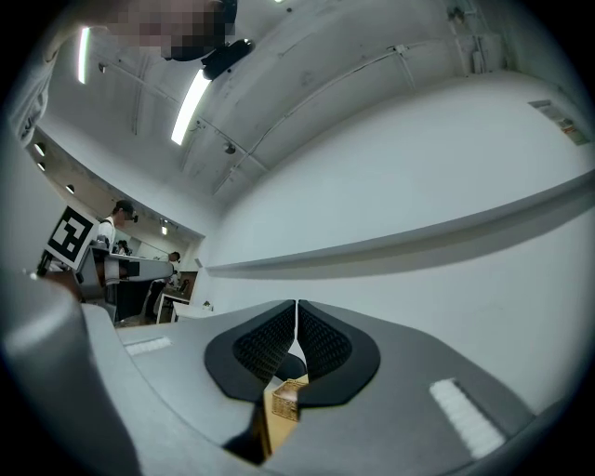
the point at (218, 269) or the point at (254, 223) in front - The point at (254, 223).
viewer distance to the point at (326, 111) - 1.32 m.
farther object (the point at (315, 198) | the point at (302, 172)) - The point at (302, 172).
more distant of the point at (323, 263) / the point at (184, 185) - The point at (184, 185).
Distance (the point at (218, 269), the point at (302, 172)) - 1.96 m.
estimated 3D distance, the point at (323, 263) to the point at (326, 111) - 1.68 m.
